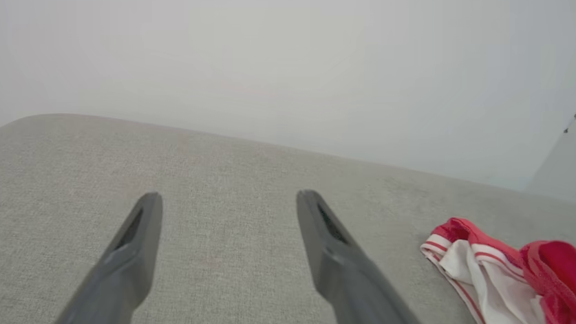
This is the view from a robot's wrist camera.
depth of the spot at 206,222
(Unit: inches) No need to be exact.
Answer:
~12 inches
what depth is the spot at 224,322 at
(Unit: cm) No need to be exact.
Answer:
~24 centimetres
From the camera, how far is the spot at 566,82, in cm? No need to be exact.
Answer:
~76 centimetres
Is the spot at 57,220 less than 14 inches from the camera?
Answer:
yep
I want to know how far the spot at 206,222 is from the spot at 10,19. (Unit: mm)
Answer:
~552 millimetres
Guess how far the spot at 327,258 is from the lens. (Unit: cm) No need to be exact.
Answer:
~8 centimetres
